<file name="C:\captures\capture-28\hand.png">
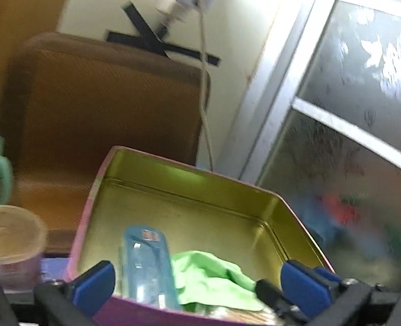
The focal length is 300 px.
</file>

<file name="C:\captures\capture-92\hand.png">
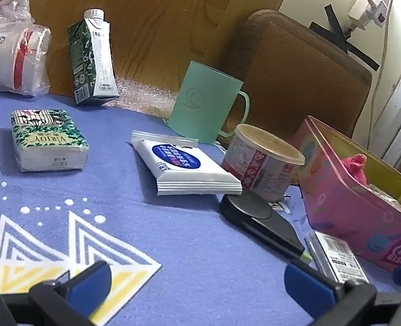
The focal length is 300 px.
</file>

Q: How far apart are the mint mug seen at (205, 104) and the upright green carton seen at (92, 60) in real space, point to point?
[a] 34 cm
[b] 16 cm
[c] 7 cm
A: b
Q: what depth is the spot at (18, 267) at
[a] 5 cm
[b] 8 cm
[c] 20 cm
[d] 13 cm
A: d
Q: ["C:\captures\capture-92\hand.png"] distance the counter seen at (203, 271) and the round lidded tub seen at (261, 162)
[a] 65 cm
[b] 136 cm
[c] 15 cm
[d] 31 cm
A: c
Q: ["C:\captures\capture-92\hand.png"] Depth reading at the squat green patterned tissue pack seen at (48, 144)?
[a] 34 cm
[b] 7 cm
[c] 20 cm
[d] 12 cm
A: c
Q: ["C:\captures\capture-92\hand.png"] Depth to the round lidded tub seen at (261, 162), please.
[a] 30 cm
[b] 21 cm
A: a
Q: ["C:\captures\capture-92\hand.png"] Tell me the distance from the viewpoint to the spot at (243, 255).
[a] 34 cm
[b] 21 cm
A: b
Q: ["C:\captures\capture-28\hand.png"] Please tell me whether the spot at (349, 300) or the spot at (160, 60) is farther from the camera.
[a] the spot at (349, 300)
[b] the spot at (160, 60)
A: b
